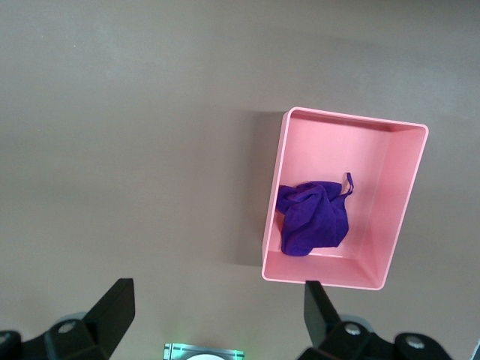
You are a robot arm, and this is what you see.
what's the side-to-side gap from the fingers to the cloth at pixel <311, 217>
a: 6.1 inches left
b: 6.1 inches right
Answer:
b
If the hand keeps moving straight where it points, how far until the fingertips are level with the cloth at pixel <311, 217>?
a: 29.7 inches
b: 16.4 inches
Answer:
b
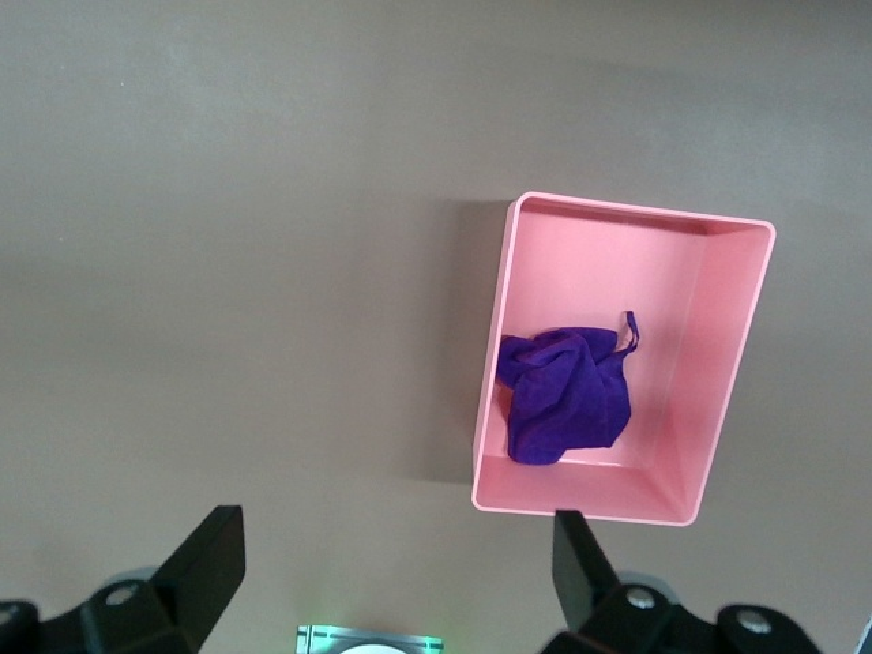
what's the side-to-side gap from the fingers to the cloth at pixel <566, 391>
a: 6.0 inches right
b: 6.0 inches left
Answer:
a
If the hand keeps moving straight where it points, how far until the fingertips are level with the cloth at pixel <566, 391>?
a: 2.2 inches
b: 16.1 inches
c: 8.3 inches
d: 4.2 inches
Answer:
b
